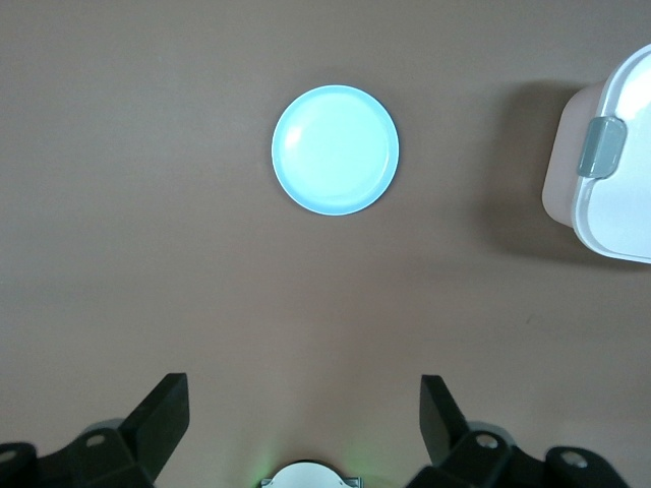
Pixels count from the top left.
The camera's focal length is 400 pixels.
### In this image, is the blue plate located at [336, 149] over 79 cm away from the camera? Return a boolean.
False

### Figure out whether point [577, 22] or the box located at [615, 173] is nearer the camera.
The box located at [615, 173]

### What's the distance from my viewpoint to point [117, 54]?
Approx. 57.3 cm

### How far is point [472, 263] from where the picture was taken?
Approx. 62.4 cm

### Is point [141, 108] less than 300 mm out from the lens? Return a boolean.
False

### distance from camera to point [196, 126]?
Approx. 59.2 cm

